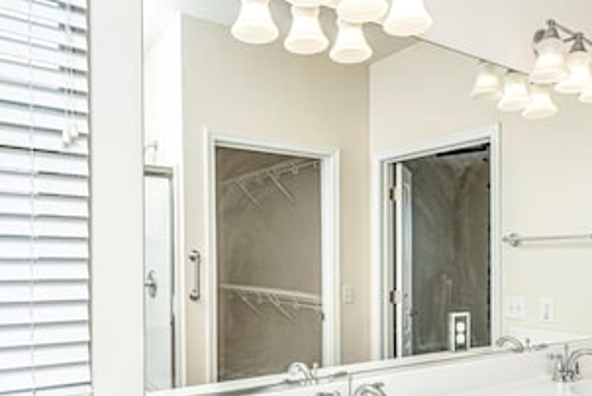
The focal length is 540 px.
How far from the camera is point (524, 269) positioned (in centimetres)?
205

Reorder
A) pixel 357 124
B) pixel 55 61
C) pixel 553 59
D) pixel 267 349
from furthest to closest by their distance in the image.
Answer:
pixel 553 59 > pixel 357 124 > pixel 267 349 > pixel 55 61

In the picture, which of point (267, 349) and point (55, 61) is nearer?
point (55, 61)

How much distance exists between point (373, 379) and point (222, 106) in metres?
0.87

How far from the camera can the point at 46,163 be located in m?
1.13

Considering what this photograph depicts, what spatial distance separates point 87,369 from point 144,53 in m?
0.72

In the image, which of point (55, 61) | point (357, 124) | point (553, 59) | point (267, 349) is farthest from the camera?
point (553, 59)

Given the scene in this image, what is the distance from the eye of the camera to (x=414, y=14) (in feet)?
5.08

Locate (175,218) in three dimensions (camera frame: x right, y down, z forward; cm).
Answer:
(-29, 6, 130)

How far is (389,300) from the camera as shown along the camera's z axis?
166cm

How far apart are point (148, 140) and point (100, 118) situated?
11 centimetres

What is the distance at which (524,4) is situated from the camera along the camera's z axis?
2155mm

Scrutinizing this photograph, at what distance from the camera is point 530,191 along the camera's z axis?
2.11m

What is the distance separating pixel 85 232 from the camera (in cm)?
115

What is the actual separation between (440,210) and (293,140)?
63cm

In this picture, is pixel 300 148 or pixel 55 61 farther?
pixel 300 148

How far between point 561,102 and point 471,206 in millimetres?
683

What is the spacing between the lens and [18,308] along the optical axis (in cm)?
106

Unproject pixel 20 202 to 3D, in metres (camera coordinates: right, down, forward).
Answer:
(-0.56, 0.02, 1.09)

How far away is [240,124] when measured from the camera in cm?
145

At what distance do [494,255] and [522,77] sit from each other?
0.67 meters

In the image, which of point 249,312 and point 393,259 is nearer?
point 249,312

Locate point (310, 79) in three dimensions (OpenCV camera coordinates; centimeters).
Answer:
(4, -32, 159)
